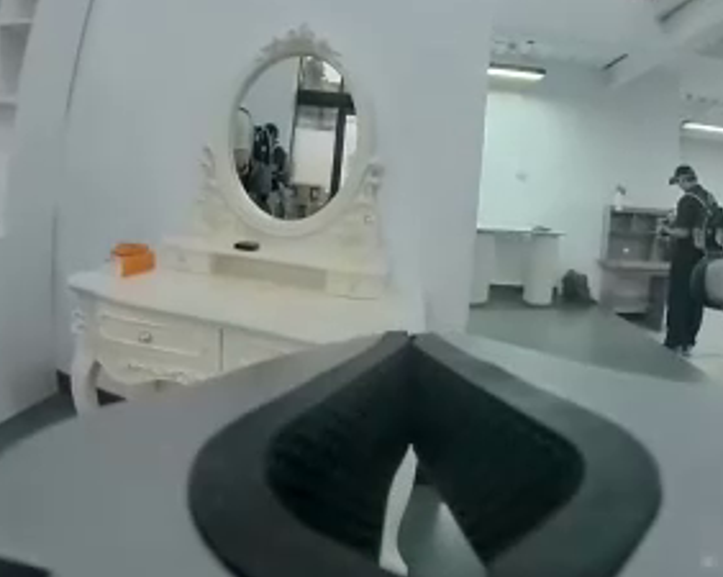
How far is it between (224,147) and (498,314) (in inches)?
111.43

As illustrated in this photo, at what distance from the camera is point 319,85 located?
1.247 meters

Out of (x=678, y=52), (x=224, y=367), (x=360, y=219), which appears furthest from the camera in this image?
(x=678, y=52)

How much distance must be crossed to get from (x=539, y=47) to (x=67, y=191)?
3.924m

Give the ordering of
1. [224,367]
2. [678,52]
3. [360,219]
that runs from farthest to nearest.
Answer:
[678,52] → [360,219] → [224,367]

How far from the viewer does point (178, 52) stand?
1.214 m

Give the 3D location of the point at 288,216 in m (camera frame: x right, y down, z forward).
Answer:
(-0.249, -0.233, 1.297)

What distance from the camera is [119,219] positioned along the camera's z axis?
55.95 inches

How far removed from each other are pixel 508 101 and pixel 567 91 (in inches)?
26.93

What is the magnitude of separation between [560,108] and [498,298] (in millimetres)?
2100

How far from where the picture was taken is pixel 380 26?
1.090 m

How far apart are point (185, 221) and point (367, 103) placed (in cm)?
78.5

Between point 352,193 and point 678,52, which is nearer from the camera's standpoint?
point 352,193

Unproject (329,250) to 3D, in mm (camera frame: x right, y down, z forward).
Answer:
(-105, -121, 1270)

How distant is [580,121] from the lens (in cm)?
339.2

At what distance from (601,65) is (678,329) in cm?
280.5

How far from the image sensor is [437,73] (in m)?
1.112

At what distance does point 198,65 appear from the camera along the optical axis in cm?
121.4

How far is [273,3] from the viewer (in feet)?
3.658

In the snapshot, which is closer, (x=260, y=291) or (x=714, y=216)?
(x=260, y=291)

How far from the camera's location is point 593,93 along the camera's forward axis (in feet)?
10.785

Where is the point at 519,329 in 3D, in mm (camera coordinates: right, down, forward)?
(1248, 377, 3067)

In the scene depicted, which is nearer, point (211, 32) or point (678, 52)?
point (211, 32)
